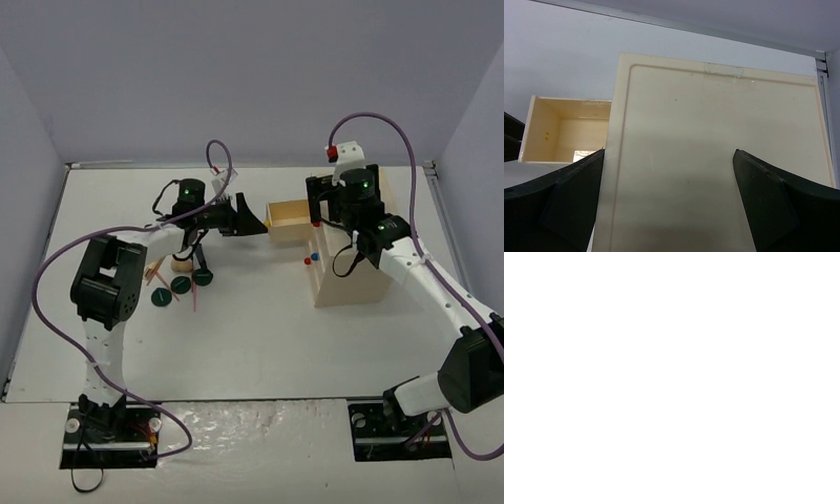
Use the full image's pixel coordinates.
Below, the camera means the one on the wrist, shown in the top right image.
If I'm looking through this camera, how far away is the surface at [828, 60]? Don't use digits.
fifty-one centimetres
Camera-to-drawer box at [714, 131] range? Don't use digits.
fifteen centimetres
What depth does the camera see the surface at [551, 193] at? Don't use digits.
eight centimetres
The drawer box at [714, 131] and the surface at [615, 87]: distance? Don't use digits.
eight centimetres
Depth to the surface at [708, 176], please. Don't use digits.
fourteen centimetres
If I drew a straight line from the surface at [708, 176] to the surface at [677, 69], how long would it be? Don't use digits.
eight centimetres
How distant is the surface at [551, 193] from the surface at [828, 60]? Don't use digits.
sixty-five centimetres
